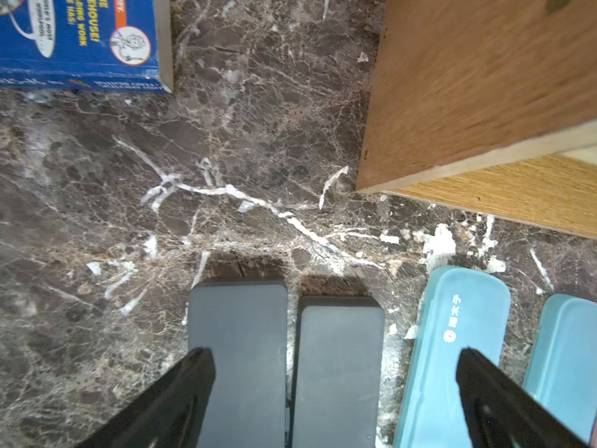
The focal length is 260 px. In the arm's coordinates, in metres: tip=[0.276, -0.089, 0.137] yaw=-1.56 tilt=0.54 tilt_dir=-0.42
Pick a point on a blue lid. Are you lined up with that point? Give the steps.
Blue lid: pixel (467, 297)
Spot straight below the gripper: (298, 283)
Gap right in the picture ≈ 0.145 m
Gap up in the picture ≈ -0.015 m
Picture right, in the arm's axes = (cos(yaw), sin(yaw)) = (cos(-1.56), sin(-1.56)) = (0.011, -1.000)
Picture up, in the arm's axes = (-sin(yaw), cos(yaw)) = (1.000, 0.011)
Move = gap right * picture right + gap up * picture up = 0.145 * (0.011, -1.000) + (-0.015) * (1.000, 0.011) = (-0.013, -0.145) m
Target = tip + move = (0.276, -0.089) + (-0.013, -0.145) = (0.263, -0.234) m
Length of the move = sqrt((-0.013)^2 + (-0.145)^2) = 0.146 m
Lined up (within 0.02 m)? 0.146 >= 0.02, so no
